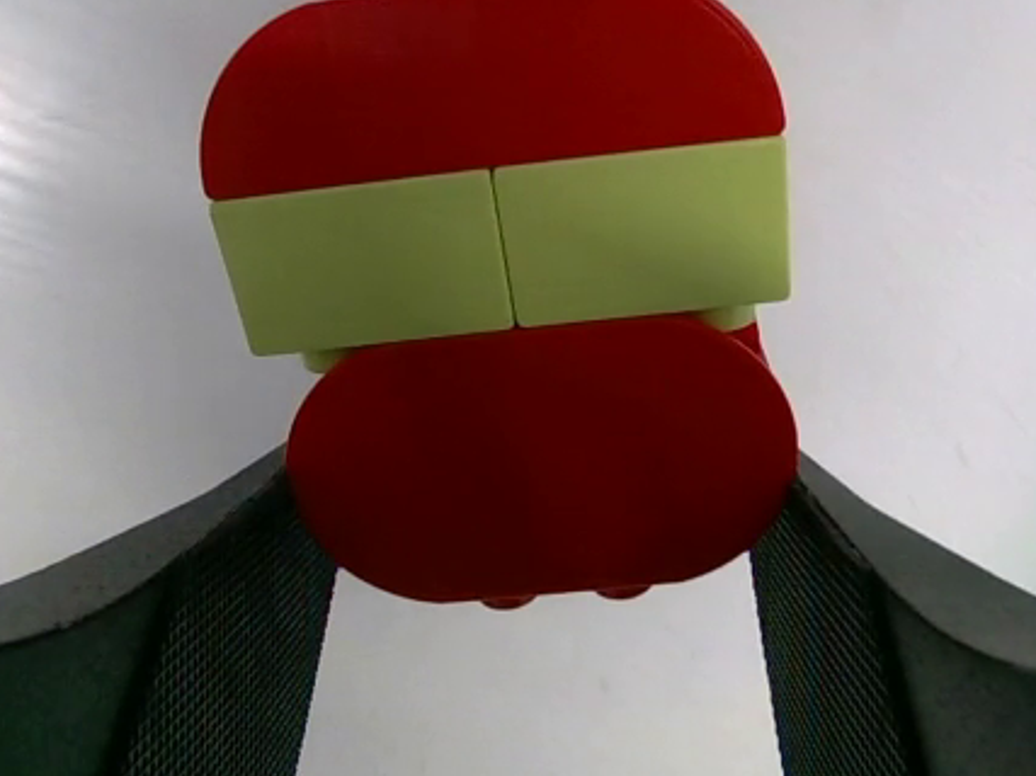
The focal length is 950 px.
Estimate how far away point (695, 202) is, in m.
0.103
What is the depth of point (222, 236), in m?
0.104
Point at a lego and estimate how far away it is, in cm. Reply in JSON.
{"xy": [644, 234], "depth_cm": 10.4}
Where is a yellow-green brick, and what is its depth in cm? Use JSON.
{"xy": [374, 260], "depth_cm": 10.5}
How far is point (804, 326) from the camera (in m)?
0.274
